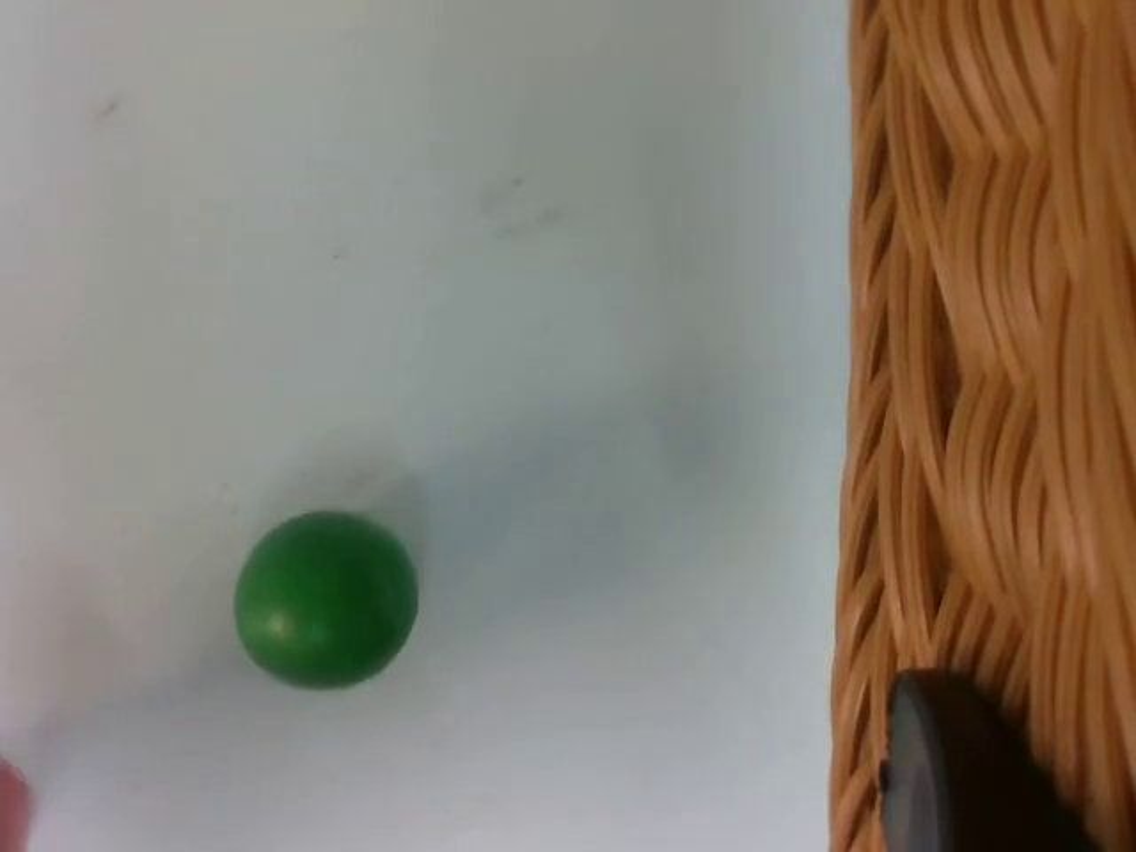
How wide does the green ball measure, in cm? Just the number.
4.4
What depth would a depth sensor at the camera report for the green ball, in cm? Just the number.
25.1
